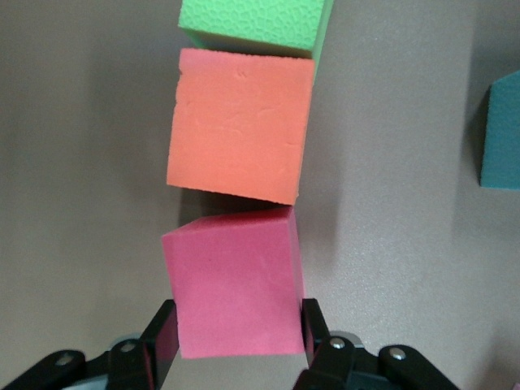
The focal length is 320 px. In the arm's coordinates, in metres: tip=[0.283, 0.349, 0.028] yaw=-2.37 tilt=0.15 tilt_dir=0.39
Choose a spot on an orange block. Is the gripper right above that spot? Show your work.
Orange block: at (240, 115)
Going straight down, the gripper lands at: (240, 310)
Offset right in the image ~ 0.006 m
Offset up in the image ~ 0.096 m
Image right, in the arm's axes = (cos(yaw), sin(yaw)) = (cos(-2.37), sin(-2.37)) = (-0.717, -0.697)
Image up, in the arm's axes = (-sin(yaw), cos(yaw)) = (0.697, -0.717)
Move = offset right * image right + offset up * image up = 0.006 * (-0.717, -0.697) + 0.096 * (0.697, -0.717) = (0.063, -0.073) m
New position = tip + move = (0.283, 0.349) + (0.063, -0.073) = (0.346, 0.276) m
Distance to move = sqrt(0.063**2 + (-0.073)**2) = 0.096 m
Lined up (within 0.02 m)? 0.096 >= 0.02, so no
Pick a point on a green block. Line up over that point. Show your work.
Green block: at (266, 28)
Going straight down, the gripper lands at: (240, 310)
Offset right in the image ~ 0.018 m
Offset up in the image ~ 0.132 m
Image right, in the arm's axes = (cos(yaw), sin(yaw)) = (cos(-2.37), sin(-2.37)) = (-0.717, -0.697)
Image up, in the arm's axes = (-sin(yaw), cos(yaw)) = (0.697, -0.717)
Move = offset right * image right + offset up * image up = 0.018 * (-0.717, -0.697) + 0.132 * (0.697, -0.717) = (0.079, -0.107) m
New position = tip + move = (0.283, 0.349) + (0.079, -0.107) = (0.362, 0.242) m
Distance to move = sqrt(0.079**2 + (-0.107)**2) = 0.133 m
Already lined up (within 0.02 m)? 0.133 >= 0.02, so no
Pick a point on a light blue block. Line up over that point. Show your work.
Light blue block: at (500, 164)
Going straight down, the gripper lands at: (240, 310)
Offset right in the image ~ 0.135 m
Offset up in the image ~ 0.074 m
Image right, in the arm's axes = (cos(yaw), sin(yaw)) = (cos(-2.37), sin(-2.37)) = (-0.717, -0.697)
Image up, in the arm's axes = (-sin(yaw), cos(yaw)) = (0.697, -0.717)
Move = offset right * image right + offset up * image up = 0.135 * (-0.717, -0.697) + 0.074 * (0.697, -0.717) = (-0.045, -0.147) m
New position = tip + move = (0.283, 0.349) + (-0.045, -0.147) = (0.238, 0.202) m
Distance to move = sqrt((-0.045)**2 + (-0.147)**2) = 0.154 m
Already lined up (within 0.02 m)? 0.154 >= 0.02, so no
